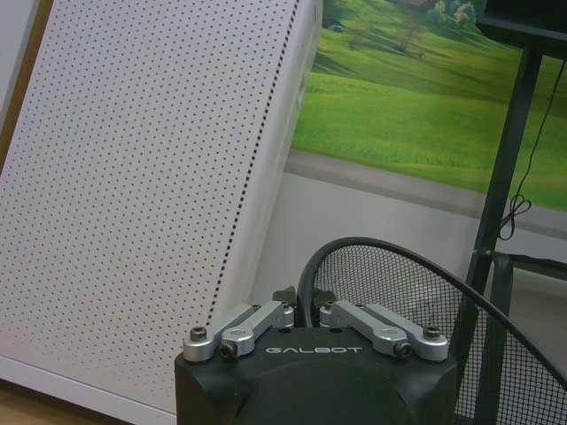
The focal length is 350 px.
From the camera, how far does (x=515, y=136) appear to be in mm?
993

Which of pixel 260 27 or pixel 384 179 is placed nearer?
pixel 260 27

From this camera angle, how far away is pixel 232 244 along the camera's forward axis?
0.677m

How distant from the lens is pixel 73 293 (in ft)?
2.282

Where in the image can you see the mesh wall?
(390,288)

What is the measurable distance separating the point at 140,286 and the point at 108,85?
1.372 ft

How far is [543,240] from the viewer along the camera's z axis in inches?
43.20

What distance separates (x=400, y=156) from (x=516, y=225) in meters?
0.428

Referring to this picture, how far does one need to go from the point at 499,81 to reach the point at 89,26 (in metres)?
1.192

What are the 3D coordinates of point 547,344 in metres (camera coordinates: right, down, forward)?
(0.812, 0.396, 1.070)

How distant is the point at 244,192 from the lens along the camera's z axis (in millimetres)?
680

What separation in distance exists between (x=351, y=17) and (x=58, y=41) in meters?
0.916

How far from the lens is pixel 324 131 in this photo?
3.915 feet

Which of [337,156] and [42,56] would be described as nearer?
[42,56]

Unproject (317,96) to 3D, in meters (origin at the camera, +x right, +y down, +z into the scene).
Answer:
(0.115, -0.418, 1.204)

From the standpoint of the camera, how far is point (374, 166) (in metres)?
1.168

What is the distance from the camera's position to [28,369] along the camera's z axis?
694 mm

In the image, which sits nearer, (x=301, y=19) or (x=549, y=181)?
(x=301, y=19)
